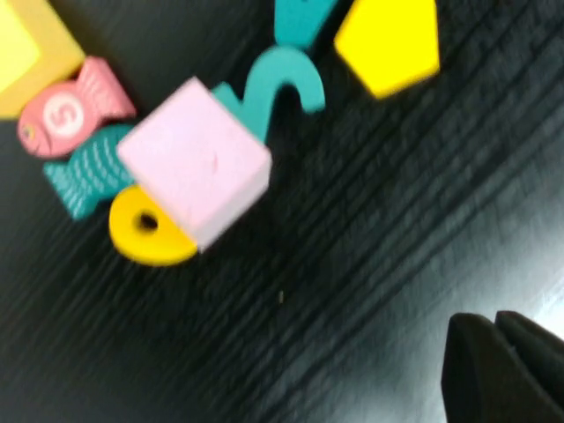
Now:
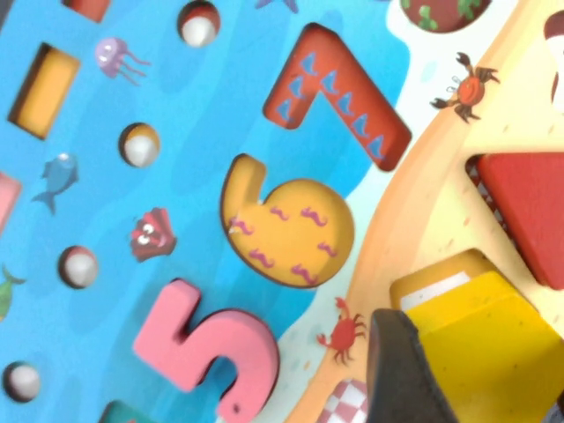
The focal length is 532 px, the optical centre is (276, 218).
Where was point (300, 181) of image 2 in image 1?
out of view
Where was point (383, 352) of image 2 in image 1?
on the gripper
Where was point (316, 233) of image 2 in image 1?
out of view
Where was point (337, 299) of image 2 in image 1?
out of view
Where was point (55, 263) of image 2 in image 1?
out of view
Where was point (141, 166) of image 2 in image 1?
out of view
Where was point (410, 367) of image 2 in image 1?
on the gripper
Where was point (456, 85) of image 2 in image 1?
out of view
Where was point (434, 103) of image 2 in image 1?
out of view
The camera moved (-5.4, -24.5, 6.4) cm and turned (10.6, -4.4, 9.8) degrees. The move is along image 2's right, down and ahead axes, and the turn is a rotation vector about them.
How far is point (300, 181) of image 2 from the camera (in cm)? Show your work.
Same point in image 1: out of view, so can't triangulate
Depth ≈ 12.8 cm
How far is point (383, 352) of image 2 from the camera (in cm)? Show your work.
Same point in image 1: it moves with the camera, so can't triangulate
Depth ≈ 9.2 cm
